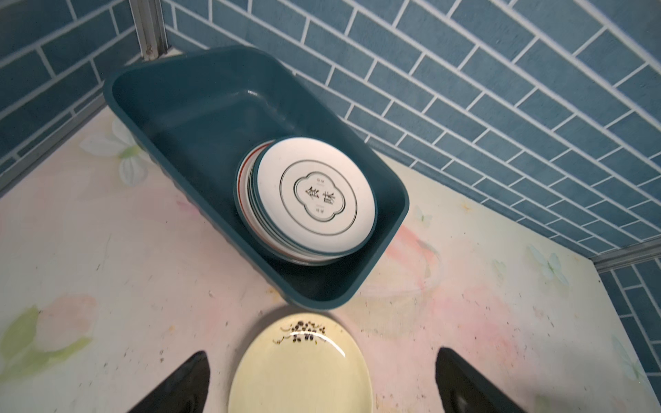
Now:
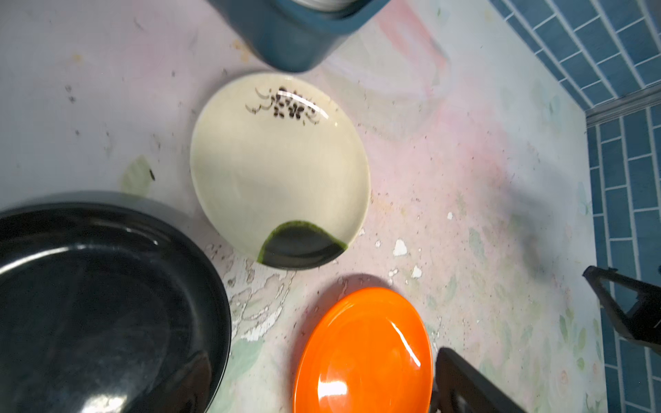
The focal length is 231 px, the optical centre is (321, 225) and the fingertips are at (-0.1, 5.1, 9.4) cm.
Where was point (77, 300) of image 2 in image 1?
out of view
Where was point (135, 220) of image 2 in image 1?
out of view
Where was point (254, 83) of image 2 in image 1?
[280, 324]
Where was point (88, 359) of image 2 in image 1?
out of view
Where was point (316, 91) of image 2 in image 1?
[324, 319]
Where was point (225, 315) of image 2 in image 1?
out of view
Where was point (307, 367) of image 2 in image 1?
out of view
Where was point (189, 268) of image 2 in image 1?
out of view
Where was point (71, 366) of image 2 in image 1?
out of view
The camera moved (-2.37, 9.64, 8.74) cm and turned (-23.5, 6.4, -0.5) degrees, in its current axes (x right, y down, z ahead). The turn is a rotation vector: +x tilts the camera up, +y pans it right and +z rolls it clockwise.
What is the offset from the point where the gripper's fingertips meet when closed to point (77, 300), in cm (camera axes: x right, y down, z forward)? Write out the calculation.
Match in image 1: out of view, so can't triangulate
Depth by eye ≈ 12.8 cm
Right of the camera ≈ -13.6 cm
Down from the camera ≈ 3.8 cm
Offset = (right, down, depth) − fingertips = (-13.6, 3.8, 12.8) − (-0.1, 5.1, 9.4) = (-13.5, -1.3, 3.4) cm
Is that point where the fingertips would close? no
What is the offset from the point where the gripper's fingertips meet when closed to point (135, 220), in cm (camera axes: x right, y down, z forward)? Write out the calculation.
Match in image 1: out of view, so can't triangulate
Depth by eye ≈ 13.7 cm
Right of the camera = (x − centre x) × depth / focal length = (135 − 321) × 13.7 / 231 = -11.0 cm
Down from the camera = (y − centre y) × depth / focal length = (220 − 225) × 13.7 / 231 = -0.3 cm
Offset = (right, down, depth) − fingertips = (-11.0, -0.3, 13.7) − (-0.1, 5.1, 9.4) = (-10.9, -5.4, 4.3) cm
Is that point where the fingertips would close? no
